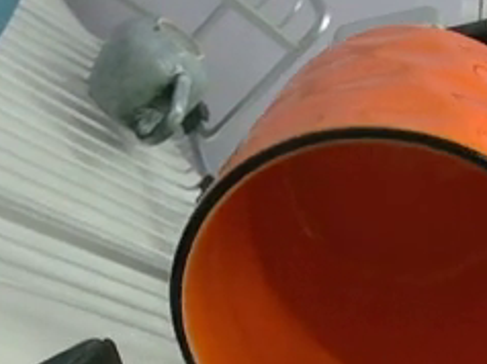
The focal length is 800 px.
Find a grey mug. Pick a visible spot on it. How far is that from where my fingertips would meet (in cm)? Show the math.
Where the fingertips would meet: pixel (345, 358), depth ~ 14.9 cm
Grey mug: pixel (150, 74), depth ~ 69.1 cm
Ahead = object depth - fingertip depth = 69.1 - 14.9 = 54.2 cm
Right of the fingertips ~ -16.5 cm
Down from the fingertips ~ -17.5 cm
Straight-line distance = sqrt(ahead**2 + right**2 + down**2) = sqrt(54.2**2 + (-16.5)**2 + (-17.5)**2) = 59.3 cm
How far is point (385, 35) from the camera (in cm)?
20.1
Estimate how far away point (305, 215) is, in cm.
21.6
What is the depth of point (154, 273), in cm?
52.1
